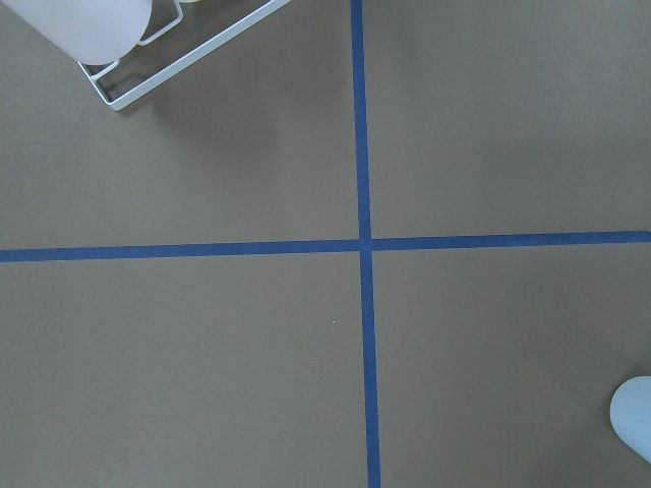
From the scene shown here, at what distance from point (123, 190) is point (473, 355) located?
318 millimetres

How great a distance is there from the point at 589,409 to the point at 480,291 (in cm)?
12.7

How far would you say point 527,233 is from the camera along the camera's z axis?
0.388 meters

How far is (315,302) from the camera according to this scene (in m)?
0.387

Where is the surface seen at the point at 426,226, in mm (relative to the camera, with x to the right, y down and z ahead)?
(83, -17, 390)

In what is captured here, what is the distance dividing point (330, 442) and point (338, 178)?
8.45 inches

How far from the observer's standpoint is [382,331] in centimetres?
38.4

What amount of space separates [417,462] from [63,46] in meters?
0.393

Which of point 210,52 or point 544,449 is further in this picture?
point 210,52

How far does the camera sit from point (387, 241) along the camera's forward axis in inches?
15.31

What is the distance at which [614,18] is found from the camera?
0.400m

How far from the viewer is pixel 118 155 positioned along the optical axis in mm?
398

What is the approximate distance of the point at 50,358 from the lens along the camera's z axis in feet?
1.269

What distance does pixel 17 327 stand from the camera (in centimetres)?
38.9

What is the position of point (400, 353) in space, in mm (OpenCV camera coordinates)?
(60, 86, 383)

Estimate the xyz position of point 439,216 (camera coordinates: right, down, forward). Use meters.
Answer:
(0.094, -0.025, 0.390)

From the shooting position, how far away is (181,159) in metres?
0.397

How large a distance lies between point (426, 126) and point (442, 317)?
15.9 centimetres

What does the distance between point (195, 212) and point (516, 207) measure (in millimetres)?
265
